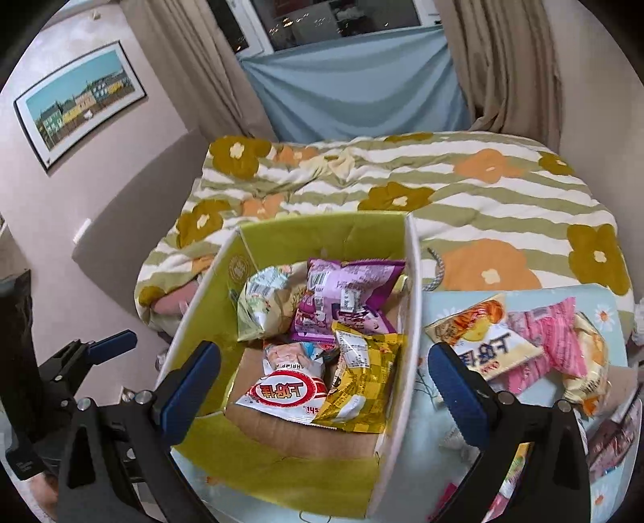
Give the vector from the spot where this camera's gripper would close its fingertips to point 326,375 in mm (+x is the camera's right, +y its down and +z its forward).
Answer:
(4, 83, 148)

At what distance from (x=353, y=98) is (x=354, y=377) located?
56.64 inches

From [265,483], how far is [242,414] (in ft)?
0.451

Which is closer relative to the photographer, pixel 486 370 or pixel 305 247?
pixel 486 370

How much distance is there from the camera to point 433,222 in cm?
61.7

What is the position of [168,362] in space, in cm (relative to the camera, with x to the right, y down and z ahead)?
(-17.9, 10.2, 23.3)

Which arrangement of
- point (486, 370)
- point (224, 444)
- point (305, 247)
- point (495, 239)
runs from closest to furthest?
point (486, 370) < point (224, 444) < point (305, 247) < point (495, 239)

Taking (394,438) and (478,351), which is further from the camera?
(478,351)

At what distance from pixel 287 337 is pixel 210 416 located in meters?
0.161

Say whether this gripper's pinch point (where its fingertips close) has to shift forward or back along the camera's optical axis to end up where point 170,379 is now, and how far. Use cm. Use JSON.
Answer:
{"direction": "back", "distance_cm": 5.3}

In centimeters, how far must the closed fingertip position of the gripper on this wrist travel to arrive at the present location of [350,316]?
13.8

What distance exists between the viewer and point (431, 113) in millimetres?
1093

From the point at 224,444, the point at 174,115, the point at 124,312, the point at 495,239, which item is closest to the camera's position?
the point at 224,444

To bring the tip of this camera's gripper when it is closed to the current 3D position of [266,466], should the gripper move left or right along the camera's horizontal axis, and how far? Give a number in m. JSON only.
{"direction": "left", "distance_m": 0.062}

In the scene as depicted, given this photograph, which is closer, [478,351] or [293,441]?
[478,351]

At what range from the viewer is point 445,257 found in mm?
563

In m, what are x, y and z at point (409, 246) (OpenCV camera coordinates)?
(0.096, -0.031, 0.260)

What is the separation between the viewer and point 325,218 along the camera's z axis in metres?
0.310

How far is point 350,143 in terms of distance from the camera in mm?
1044

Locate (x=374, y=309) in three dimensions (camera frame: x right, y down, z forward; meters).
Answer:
(0.063, 0.042, 0.292)

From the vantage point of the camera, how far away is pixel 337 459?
0.222 metres

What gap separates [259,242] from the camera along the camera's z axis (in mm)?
358

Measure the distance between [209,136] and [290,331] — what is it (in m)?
1.499

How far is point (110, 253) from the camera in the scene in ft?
2.644

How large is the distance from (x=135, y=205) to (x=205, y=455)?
46.32 inches

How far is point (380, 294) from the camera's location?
292 millimetres

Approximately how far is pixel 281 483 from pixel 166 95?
1.814 meters
